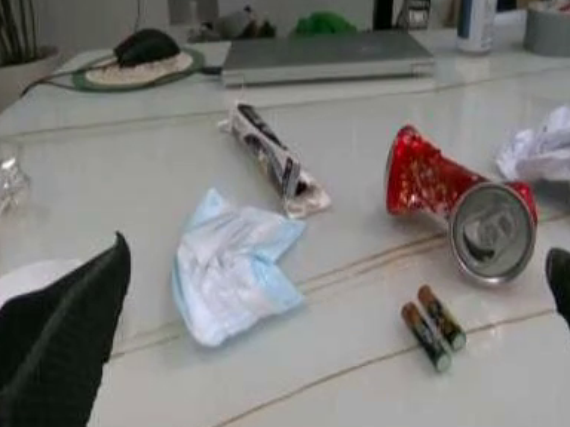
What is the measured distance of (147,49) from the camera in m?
0.816

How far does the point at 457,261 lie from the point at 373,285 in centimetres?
5.9

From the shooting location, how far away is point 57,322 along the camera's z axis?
0.262 ft

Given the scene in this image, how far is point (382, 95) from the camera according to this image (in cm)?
63.3

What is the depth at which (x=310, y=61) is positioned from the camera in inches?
27.81

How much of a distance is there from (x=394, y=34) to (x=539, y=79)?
24.9cm

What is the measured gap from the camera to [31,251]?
1.271 ft

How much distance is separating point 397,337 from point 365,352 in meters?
0.023

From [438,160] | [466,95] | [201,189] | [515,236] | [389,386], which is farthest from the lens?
[466,95]

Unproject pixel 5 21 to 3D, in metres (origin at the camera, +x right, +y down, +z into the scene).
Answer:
(-1.311, -0.676, 2.288)

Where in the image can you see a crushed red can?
[454,196]

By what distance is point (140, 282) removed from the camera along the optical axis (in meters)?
0.348

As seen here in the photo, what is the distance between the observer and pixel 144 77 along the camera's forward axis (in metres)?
0.752

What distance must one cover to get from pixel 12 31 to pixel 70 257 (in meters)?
2.344

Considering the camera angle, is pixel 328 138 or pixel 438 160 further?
pixel 328 138

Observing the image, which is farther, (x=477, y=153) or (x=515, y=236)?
(x=477, y=153)

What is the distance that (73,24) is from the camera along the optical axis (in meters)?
2.503

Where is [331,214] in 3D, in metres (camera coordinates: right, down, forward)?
(0.040, 0.000, 0.407)
